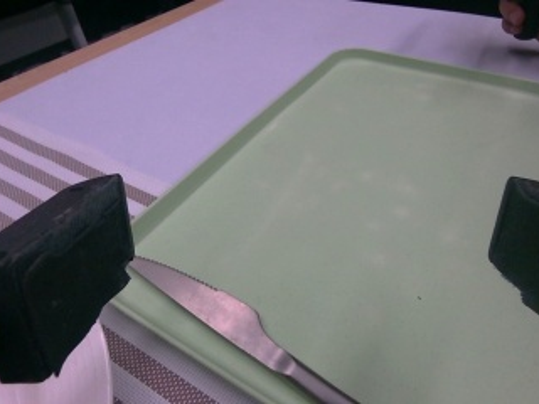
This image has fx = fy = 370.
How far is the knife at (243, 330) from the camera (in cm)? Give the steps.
Real span ≈ 2.0 cm
Edge pixels: (234, 344), (256, 313)
Span in pixels = √((256 - 234)² + (344 - 313)²) = 38 px
Distance = focal length · real span / span in pixels = 370 · 2.0 / 38 = 19.5 cm
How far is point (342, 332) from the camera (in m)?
0.189
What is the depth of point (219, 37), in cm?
50.9
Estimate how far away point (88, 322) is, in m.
0.069
